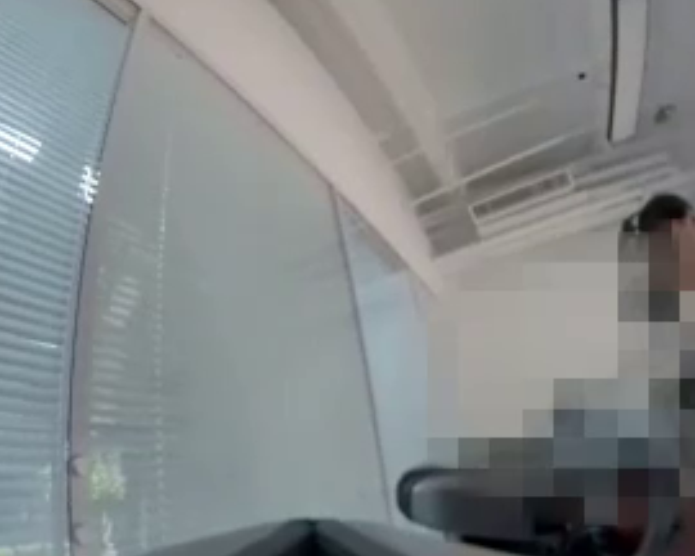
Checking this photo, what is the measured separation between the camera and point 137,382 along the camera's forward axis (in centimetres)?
56.4

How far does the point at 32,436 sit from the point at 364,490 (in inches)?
38.38

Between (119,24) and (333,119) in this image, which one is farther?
(333,119)

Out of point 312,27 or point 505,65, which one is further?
point 505,65

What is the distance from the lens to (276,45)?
1841 mm

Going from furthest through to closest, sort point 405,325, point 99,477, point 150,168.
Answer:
point 405,325
point 150,168
point 99,477

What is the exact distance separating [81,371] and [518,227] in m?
3.373

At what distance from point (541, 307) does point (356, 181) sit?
6.914ft

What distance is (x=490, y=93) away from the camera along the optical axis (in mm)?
2799

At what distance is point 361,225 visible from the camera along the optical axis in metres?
1.973

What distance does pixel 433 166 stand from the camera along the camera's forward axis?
3.390 meters

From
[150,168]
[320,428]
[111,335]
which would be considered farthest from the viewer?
[320,428]

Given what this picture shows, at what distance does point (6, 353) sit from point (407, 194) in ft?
11.482

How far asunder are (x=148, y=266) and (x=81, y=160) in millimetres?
238

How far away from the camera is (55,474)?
1.262 feet

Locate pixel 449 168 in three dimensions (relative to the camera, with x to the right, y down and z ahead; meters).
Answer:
(0.897, -0.963, 3.426)

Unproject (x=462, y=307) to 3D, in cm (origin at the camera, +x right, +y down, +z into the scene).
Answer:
(104.3, 25.6, 353.1)

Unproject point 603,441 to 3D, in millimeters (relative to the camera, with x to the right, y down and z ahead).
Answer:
(140, 82, 184)

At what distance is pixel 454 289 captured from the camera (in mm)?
3634

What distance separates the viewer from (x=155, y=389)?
59.1 cm

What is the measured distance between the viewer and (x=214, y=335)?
777 millimetres

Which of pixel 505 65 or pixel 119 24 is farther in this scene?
pixel 505 65

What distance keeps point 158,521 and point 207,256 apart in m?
0.566
